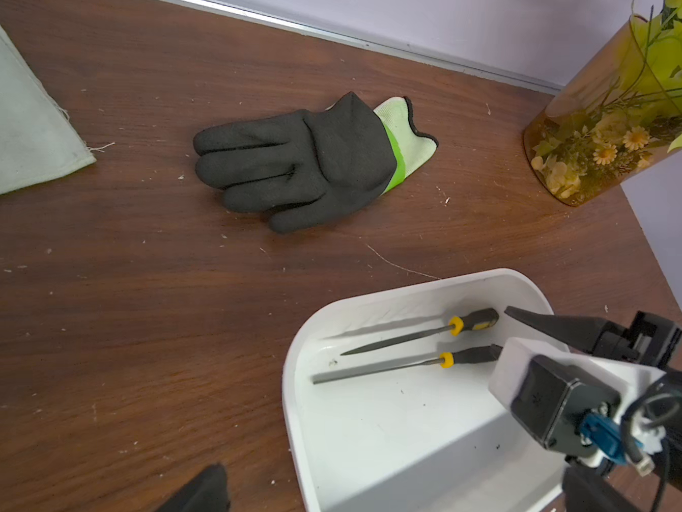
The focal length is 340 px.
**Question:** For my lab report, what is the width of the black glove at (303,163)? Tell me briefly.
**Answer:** Something like 10.4 centimeters.

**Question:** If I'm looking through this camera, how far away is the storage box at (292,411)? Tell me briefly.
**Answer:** Roughly 18.0 centimeters.

